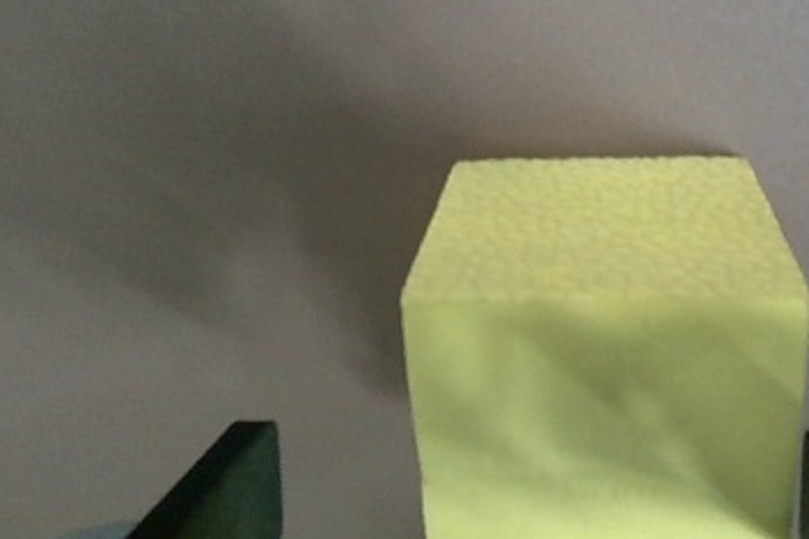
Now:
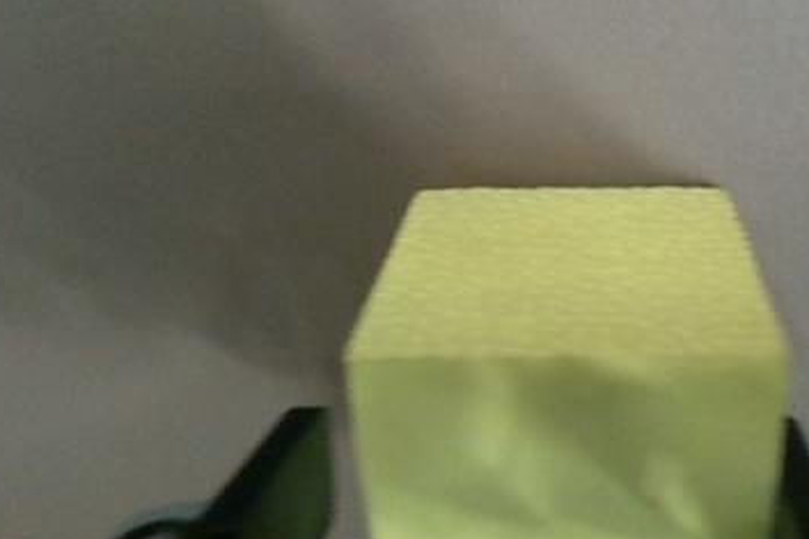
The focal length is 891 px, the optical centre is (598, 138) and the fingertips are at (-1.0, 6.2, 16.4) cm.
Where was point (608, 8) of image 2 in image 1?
out of view
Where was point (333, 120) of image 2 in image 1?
[354, 100]
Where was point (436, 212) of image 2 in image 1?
[474, 179]
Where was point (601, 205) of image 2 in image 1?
[629, 172]
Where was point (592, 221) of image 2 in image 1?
[621, 186]
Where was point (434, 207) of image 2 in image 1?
[471, 175]
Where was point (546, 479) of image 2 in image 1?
[582, 419]
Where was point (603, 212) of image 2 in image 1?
[631, 178]
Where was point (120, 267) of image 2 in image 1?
[132, 245]
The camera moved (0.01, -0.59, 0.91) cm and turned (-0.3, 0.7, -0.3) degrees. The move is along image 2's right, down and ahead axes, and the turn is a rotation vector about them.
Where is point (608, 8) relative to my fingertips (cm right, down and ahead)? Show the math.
In image 1: out of view, so can't triangulate
Depth by eye ≈ 16.0 cm
Right of the camera = (x - centre x) * depth / focal length = (608 - 598) * 16.0 / 891 = 0.2 cm
Down from the camera = (y - centre y) * depth / focal length = (8 - 138) * 16.0 / 891 = -2.3 cm
From the fingertips = (right, down, depth) - fingertips = (0.2, -2.3, 16.0) - (-1.0, 6.2, 16.4) = (1.2, -8.5, -0.4) cm
Between the fingers? no
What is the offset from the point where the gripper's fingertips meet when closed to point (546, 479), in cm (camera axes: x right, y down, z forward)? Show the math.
In image 1: (582, 419)
Lens distortion: small
Without the rotation = (582, 419) rotated by (0.3, -0.7, 0.3) degrees = (570, 414)
Parallax in y = 414 - 479 = -65 px
Pixels from centre = 414 - 138 = 276 px
Depth = (focal length * move down - pixels from centre * move ahead) / parallax = (891 * (-0.59) - 276 * 0.91) / (-65) = (-525.69 - 251.16) / (-65) = -776.85 / (-65) = 12.0 cm
Right of the camera = (x - centre x) * depth / focal length = (546 - 598) * 12.0 / 891 = -0.7 cm
Down from the camera = (y - centre y) * depth / focal length = (479 - 138) * 12.0 / 891 = 4.6 cm
From the fingertips = (right, down, depth) - fingertips = (-0.7, 4.6, 12.0) - (-1.0, 6.2, 16.4) = (0.3, -1.6, -4.4) cm
Between the fingers? no
